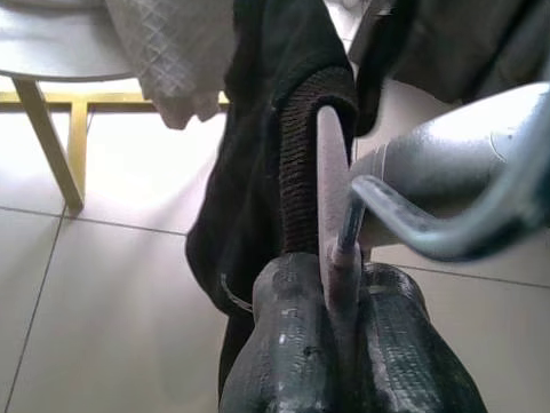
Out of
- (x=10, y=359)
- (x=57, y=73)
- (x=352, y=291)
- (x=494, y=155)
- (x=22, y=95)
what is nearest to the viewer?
(x=352, y=291)

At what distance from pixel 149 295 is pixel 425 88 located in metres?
0.789

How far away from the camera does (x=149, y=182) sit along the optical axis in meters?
0.926

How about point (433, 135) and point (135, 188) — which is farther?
point (135, 188)

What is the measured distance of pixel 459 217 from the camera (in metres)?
0.068

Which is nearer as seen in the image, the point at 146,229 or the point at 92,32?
the point at 92,32

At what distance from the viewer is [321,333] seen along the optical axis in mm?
66

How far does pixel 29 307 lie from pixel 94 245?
0.151 meters

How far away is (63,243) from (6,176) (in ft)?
0.564

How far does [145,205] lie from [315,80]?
821mm

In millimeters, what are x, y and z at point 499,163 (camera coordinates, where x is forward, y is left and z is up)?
(301, -148, 29)

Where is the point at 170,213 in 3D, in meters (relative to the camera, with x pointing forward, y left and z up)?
(0.910, 0.205, -0.015)

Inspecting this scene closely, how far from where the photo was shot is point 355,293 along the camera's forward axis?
0.076 metres

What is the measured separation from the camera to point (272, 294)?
0.076m

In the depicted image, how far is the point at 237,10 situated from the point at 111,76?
31.3 centimetres

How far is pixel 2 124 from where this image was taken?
920 mm

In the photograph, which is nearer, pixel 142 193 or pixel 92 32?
pixel 92 32

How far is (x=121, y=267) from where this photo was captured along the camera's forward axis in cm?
86.1

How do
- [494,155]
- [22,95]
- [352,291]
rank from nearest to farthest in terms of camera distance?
[352,291] → [494,155] → [22,95]

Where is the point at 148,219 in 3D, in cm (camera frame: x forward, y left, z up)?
(90.0, 24.7, -2.6)

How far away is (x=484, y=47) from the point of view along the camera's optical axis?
94.0 centimetres

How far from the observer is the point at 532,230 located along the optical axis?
0.061 metres

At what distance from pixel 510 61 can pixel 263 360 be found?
101.2 centimetres
